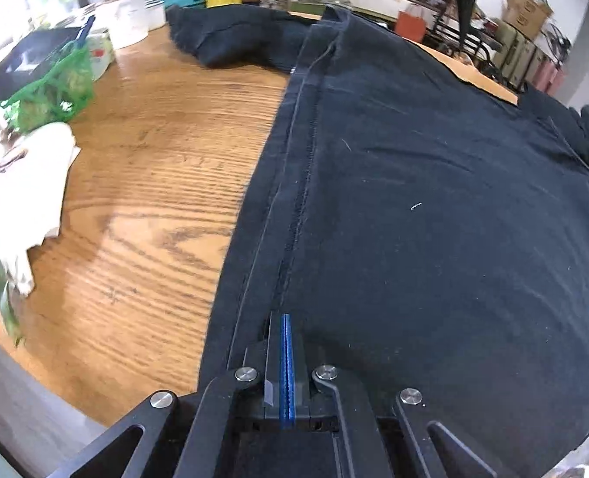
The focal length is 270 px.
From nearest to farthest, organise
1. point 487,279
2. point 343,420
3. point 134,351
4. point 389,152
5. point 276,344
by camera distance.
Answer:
1. point 343,420
2. point 276,344
3. point 134,351
4. point 487,279
5. point 389,152

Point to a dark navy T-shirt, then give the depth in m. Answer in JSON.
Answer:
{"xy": [436, 214], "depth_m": 0.197}

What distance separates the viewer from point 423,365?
0.147 metres

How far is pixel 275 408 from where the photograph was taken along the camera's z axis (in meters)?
0.068

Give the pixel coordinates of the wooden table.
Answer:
(153,214)

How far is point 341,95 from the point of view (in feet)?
0.776

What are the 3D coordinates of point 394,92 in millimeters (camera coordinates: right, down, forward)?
(111, -162, 248)

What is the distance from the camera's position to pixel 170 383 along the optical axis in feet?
0.432

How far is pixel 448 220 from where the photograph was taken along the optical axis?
197mm

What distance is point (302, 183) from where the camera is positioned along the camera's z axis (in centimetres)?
19.4

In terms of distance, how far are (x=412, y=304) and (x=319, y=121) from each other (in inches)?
6.67

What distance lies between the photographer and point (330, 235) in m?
0.179

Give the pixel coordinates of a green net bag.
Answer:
(54, 84)

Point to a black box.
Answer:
(28,58)

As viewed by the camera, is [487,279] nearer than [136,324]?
No

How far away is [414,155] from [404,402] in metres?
0.212

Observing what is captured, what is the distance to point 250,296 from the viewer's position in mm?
158

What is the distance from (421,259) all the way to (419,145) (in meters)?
0.117

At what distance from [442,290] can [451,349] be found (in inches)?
1.70

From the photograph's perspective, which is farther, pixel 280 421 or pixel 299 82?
pixel 299 82

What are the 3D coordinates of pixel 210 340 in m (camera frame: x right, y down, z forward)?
(-0.050, 0.061, 0.148)
